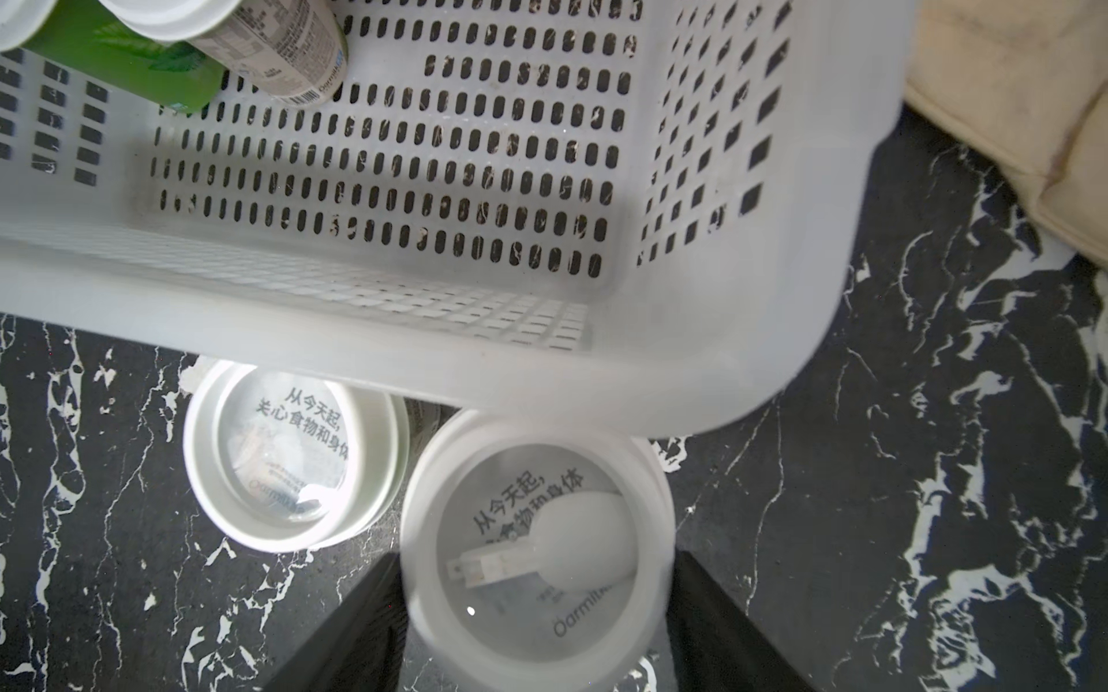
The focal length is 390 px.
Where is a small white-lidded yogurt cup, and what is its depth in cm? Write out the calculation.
Pixel: (294, 445)
Edge pixels: (183, 443), (397, 486)
Size in the image = √((397 − 183)² + (486 − 443)²) = 218 px
Physical size ≈ 7.0 cm
Depth = focal length × physical size / size in the image = 390 × 7.0 / 218 = 12.5 cm
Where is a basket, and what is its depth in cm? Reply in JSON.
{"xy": [551, 222], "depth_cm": 18.3}
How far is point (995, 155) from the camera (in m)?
0.16
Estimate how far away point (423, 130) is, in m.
0.20
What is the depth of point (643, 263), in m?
0.15
